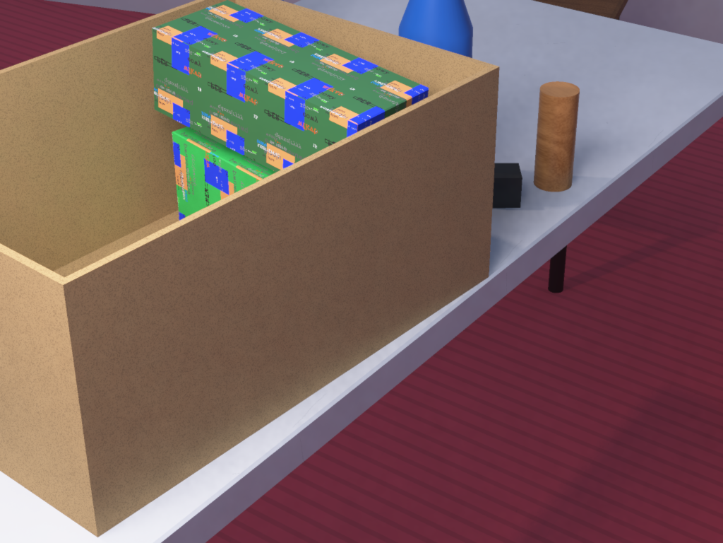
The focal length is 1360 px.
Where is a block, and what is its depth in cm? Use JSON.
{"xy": [507, 185], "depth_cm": 111.0}
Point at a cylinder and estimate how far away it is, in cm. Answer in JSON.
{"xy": [556, 136], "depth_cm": 111.8}
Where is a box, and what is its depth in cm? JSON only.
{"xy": [268, 85], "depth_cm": 92.5}
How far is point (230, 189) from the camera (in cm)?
99.6
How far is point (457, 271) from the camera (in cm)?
98.7
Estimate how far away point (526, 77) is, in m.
1.36
